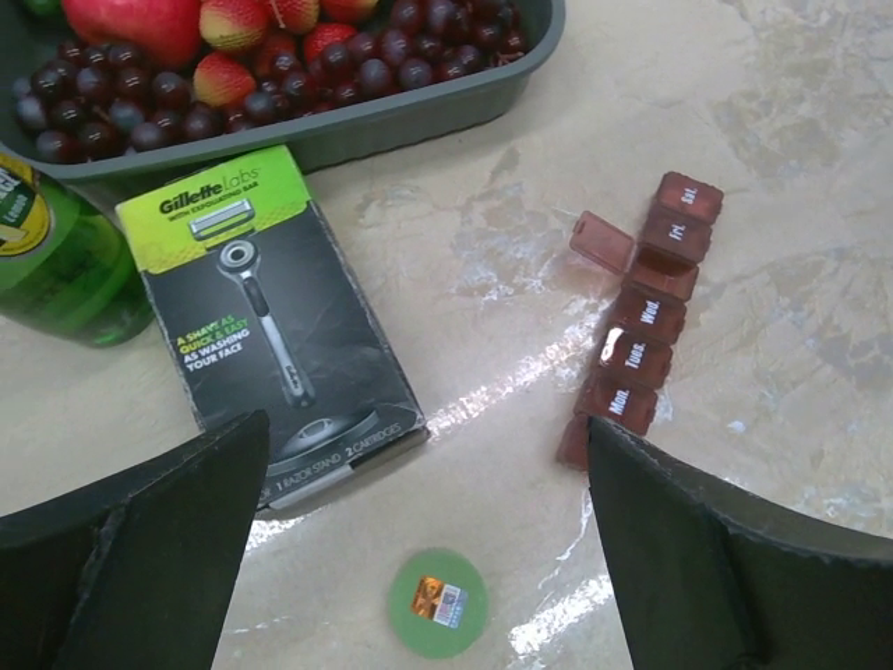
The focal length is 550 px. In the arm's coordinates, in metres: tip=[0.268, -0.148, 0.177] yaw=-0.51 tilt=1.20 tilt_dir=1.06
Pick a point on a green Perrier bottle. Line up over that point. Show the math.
Green Perrier bottle: at (70, 278)
Where the gripper would land: (435, 486)
Gap right in the picture ≈ -0.170 m
Gap up in the picture ≈ 0.086 m
Picture right, in the arm's axes = (cos(yaw), sin(yaw)) = (cos(-0.51), sin(-0.51)) = (0.873, -0.488)
Picture up, in the arm's axes = (-sin(yaw), cos(yaw)) = (0.488, 0.873)
Move = gap right × picture right + gap up × picture up = -0.170 × (0.873, -0.488) + 0.086 × (0.488, 0.873) = (-0.106, 0.158) m
New position = tip + move = (0.268, -0.148) + (-0.106, 0.158) = (0.162, 0.010) m
Distance to move = √((-0.106)² + 0.158²) = 0.190 m
Already lined up (within 0.02 m)? 0.190 ≥ 0.02, so no
